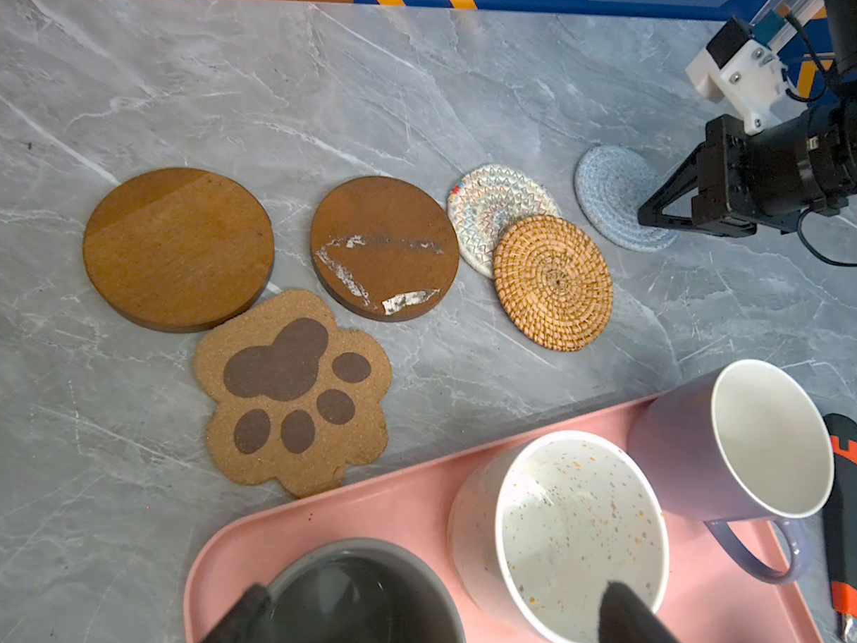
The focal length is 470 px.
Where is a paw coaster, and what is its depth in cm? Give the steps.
Position in the image: (293, 375)
Edge pixels: (207, 442), (383, 351)
Span in the image = √((383 - 207)² + (442 - 351)²) = 198 px
True span ≈ 11.7 cm
Distance = focal length · true span / span in the image = 470 · 11.7 / 198 = 27.8 cm
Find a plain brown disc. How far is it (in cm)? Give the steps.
Position in the image: (180, 228)
Edge pixels: (178, 168), (178, 331)
Span in the image = 331 - 168 = 163 px
True span ≈ 10.9 cm
Distance = focal length · true span / span in the image = 470 · 10.9 / 163 = 31.4 cm
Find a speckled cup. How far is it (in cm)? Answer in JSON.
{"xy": [556, 528], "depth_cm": 30.5}
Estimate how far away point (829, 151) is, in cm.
29.0
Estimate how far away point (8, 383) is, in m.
0.260
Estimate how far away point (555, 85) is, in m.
0.475
